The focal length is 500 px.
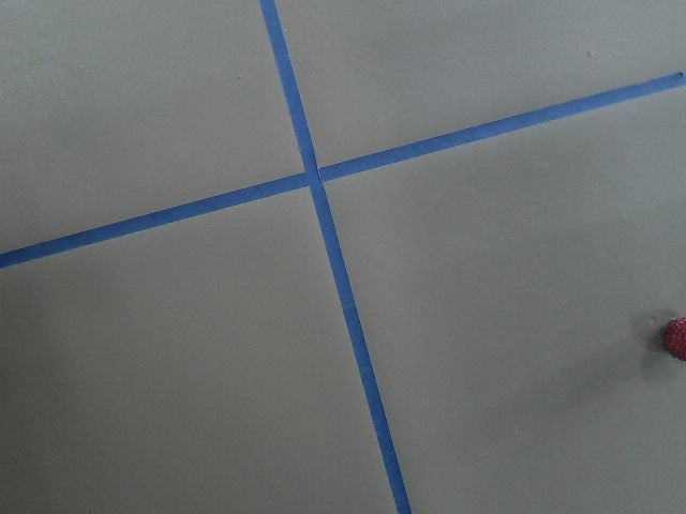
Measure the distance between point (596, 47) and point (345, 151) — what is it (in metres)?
0.19

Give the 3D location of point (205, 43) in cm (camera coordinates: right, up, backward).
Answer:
(-9.4, 14.8, -33.9)

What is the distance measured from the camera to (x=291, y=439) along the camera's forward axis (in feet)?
1.16

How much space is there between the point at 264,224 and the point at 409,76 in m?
0.14

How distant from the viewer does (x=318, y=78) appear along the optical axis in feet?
1.12

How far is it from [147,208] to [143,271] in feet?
0.14

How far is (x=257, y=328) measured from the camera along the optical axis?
348mm

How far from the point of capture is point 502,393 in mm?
353

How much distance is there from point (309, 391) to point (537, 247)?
0.619 feet

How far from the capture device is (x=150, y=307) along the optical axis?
347mm

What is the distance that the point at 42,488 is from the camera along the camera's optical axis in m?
0.35

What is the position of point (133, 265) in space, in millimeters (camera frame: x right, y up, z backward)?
(-145, -4, -346)

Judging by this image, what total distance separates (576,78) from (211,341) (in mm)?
311

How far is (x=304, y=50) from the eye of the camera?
1.117ft

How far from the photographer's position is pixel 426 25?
340 millimetres

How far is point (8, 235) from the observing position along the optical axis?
0.34 meters

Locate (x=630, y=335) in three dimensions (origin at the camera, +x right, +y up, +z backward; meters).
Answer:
(0.203, -0.054, -0.352)

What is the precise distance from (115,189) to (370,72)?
19.3 cm
